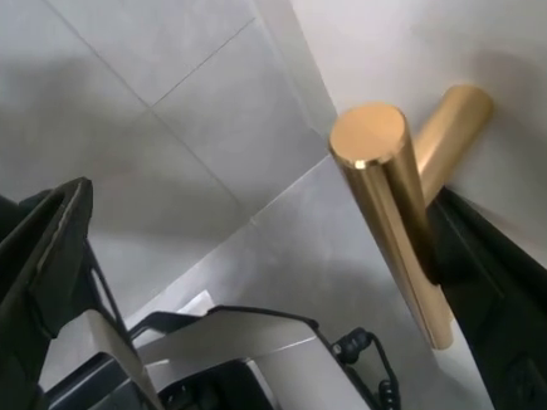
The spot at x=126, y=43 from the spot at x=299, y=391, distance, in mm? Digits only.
510

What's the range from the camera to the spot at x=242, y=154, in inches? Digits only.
30.8

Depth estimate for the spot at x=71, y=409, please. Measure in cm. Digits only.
34.8

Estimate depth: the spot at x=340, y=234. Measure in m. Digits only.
0.844

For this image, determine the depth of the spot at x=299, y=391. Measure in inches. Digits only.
19.7

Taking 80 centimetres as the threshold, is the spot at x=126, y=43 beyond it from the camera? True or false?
False

